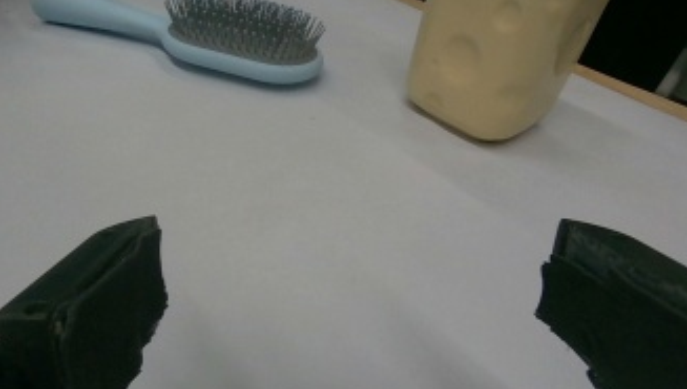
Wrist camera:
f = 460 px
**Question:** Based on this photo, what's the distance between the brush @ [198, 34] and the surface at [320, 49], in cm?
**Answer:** 11.4 centimeters.

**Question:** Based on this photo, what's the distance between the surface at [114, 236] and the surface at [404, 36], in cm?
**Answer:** 41.0 centimeters.

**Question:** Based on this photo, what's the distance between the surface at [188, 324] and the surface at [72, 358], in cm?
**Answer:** 11.0 centimeters.

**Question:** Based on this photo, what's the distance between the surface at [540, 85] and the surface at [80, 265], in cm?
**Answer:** 27.6 centimeters.

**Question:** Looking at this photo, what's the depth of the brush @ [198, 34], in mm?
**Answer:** 307 millimeters.

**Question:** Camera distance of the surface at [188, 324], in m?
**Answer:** 0.162 meters.

